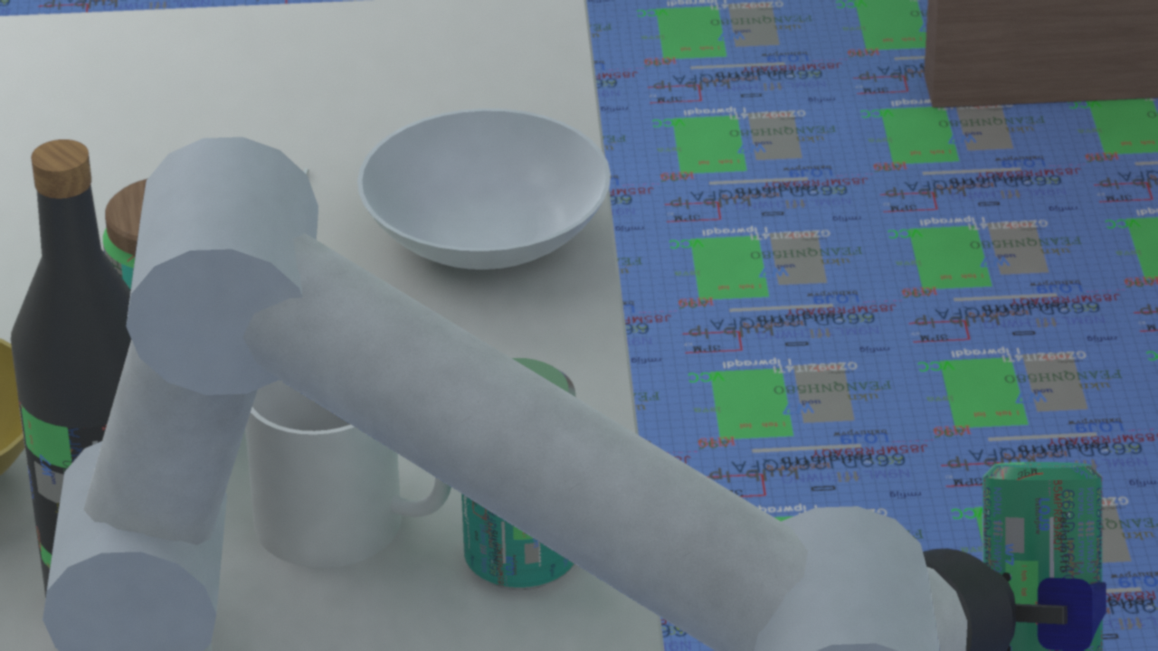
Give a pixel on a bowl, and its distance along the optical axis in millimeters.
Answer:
[484, 186], 2346 millimeters

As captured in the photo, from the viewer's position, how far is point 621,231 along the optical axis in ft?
12.466

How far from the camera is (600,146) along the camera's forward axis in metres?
2.393

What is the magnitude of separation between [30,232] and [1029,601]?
795mm

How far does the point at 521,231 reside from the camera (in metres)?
2.307

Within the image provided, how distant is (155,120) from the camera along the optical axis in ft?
7.955

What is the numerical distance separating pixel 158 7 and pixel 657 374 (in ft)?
3.011

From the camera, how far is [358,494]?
6.635 ft

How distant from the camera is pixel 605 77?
404.3 cm

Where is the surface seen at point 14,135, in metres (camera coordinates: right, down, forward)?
(-0.382, -0.129, 2.413)

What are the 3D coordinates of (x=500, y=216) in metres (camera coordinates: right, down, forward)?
(-0.051, -0.071, 2.321)

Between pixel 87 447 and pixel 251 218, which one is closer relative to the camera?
pixel 251 218

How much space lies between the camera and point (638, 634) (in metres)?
1.998

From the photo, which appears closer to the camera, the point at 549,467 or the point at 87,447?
the point at 549,467

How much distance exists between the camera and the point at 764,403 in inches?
140.01

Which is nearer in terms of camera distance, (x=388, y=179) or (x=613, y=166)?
(x=388, y=179)

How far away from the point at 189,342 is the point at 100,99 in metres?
0.793

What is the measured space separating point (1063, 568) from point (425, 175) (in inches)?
26.06
